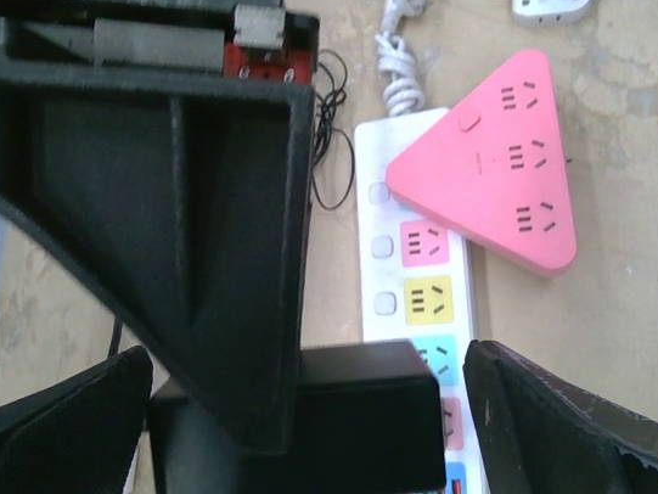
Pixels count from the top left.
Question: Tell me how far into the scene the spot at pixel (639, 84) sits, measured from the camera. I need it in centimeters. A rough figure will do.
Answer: Approx. 37 centimeters

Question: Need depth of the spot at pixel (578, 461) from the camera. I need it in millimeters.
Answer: Approx. 82 millimeters

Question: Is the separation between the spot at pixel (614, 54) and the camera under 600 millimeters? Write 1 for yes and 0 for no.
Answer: 1

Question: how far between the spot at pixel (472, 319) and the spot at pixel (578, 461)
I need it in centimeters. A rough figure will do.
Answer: Approx. 28 centimeters

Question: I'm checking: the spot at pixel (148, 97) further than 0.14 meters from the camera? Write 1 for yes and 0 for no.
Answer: 0

